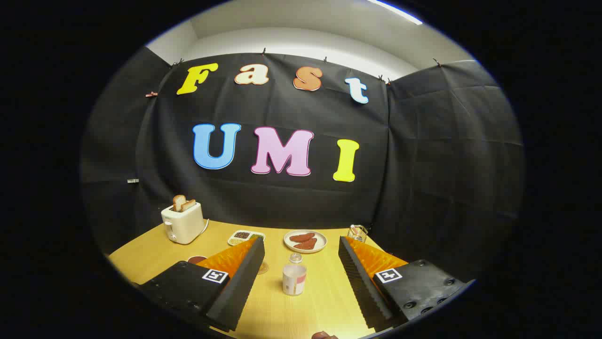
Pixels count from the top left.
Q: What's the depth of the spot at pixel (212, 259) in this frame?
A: approximately 8.5 cm
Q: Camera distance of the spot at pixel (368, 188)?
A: approximately 102.8 cm
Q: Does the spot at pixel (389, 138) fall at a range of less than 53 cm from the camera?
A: no
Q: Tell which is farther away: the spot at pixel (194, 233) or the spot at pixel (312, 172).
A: the spot at pixel (312, 172)
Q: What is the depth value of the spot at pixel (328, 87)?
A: approximately 91.1 cm
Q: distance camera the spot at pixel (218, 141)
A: approximately 80.1 cm
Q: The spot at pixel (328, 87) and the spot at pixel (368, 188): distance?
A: approximately 87.1 cm
